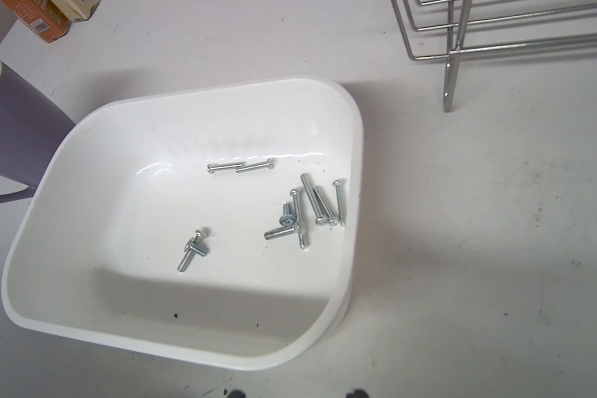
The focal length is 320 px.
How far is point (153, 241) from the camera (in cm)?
27.5
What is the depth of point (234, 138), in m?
0.269
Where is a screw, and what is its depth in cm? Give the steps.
Location: (232, 165)
Edge pixels: (206, 168), (243, 166)
Size in pixels = √((243 - 206)² + (168 - 166)²) = 37 px
Physical size ≈ 3.4 cm
Distance = focal length · physical size / size in pixels = 320 · 3.4 / 37 = 29.4 cm
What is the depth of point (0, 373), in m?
0.277
